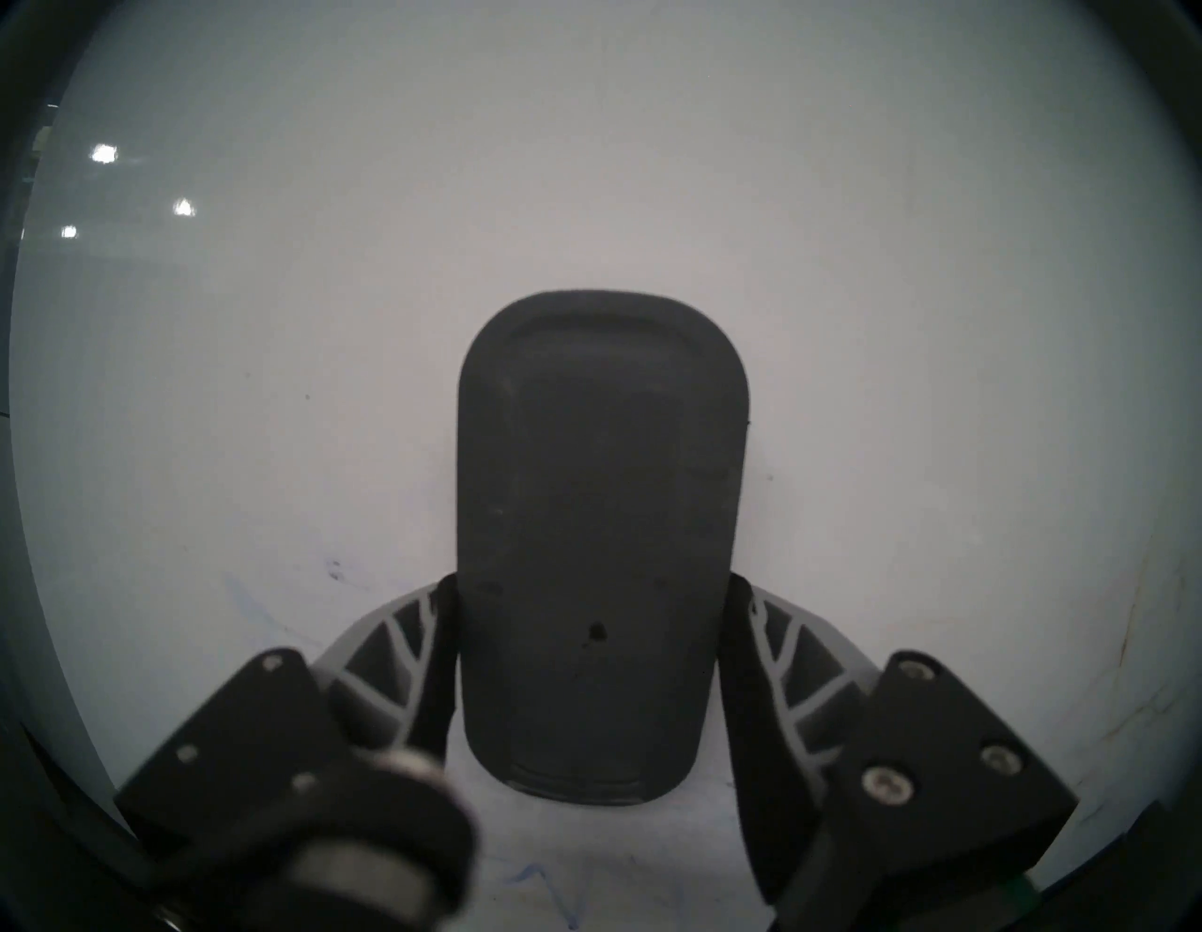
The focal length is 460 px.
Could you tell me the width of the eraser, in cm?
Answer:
5.8 centimeters
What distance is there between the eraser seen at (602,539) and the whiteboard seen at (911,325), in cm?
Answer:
8.7 centimeters
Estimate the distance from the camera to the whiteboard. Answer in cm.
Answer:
9.9 centimeters
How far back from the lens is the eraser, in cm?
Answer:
9.1 centimeters
